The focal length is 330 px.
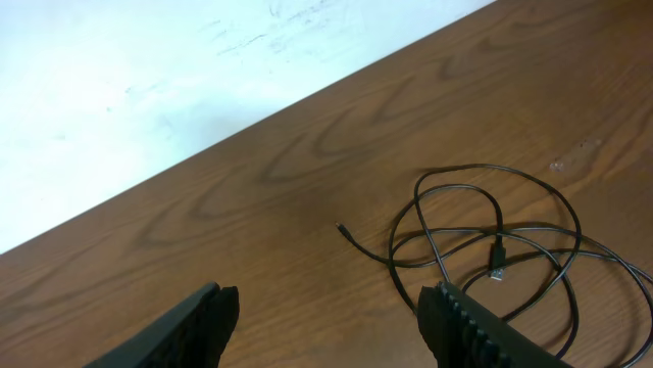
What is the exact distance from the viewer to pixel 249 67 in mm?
463

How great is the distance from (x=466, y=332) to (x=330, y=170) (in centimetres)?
42.2

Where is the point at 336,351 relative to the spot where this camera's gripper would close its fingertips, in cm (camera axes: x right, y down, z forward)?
(0.9, 15.7, 28.4)

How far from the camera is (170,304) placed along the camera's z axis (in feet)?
1.419

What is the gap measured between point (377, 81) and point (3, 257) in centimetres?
64.7

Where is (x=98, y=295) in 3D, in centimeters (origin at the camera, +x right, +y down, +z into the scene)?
(-31.9, 15.3, 45.3)

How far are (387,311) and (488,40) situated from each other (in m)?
0.472

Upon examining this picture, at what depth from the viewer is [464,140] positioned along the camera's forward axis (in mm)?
478

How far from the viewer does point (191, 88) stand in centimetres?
44.4

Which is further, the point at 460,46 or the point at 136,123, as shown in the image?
the point at 460,46

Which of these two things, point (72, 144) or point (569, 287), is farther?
point (72, 144)

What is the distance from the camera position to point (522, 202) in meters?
0.424

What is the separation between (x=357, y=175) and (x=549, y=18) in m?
0.437

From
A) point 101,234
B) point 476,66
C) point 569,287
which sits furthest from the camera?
point 476,66

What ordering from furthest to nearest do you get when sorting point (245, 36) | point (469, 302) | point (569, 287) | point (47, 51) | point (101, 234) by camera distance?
point (101, 234)
point (245, 36)
point (569, 287)
point (47, 51)
point (469, 302)

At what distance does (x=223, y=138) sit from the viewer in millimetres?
542

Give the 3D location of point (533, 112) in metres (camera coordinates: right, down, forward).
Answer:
(0.299, -0.105, 0.482)

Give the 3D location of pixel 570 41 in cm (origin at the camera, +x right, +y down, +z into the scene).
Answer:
(39.2, -23.2, 53.1)

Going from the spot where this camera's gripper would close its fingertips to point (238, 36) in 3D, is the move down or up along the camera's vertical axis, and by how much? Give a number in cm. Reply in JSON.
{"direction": "up", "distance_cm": 22.2}

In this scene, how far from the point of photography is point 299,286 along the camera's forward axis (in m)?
0.419

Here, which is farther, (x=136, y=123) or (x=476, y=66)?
(x=476, y=66)

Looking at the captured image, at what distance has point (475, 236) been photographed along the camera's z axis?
1.357ft

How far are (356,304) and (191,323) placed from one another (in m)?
0.351

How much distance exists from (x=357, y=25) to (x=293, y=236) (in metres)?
0.325

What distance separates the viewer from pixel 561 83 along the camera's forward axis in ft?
1.631

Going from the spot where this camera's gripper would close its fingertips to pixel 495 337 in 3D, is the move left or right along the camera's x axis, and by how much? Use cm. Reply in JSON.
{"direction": "right", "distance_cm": 3.3}

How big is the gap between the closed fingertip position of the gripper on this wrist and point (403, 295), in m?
0.326
